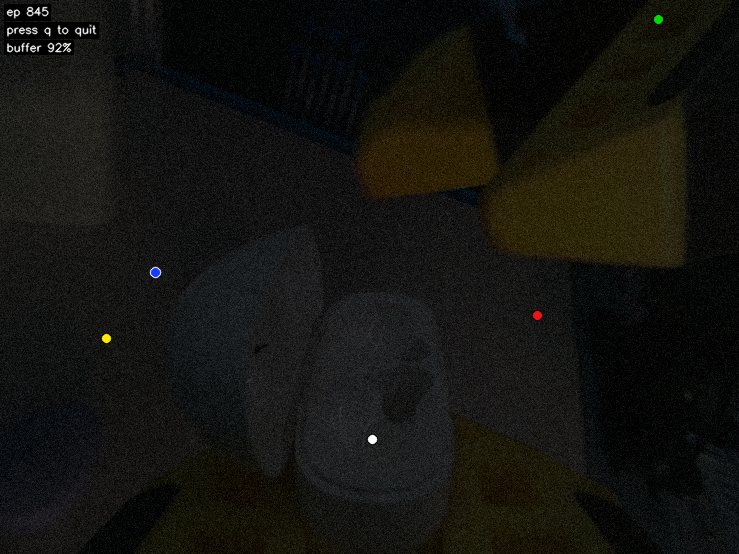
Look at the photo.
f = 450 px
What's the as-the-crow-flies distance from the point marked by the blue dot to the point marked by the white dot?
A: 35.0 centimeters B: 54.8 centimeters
A
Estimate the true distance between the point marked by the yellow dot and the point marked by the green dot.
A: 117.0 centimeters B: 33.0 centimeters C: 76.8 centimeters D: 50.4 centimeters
B
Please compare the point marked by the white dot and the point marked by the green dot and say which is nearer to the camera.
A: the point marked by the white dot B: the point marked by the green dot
A
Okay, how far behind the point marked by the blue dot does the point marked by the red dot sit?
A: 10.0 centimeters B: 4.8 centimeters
A
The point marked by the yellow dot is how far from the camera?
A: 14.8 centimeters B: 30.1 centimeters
B
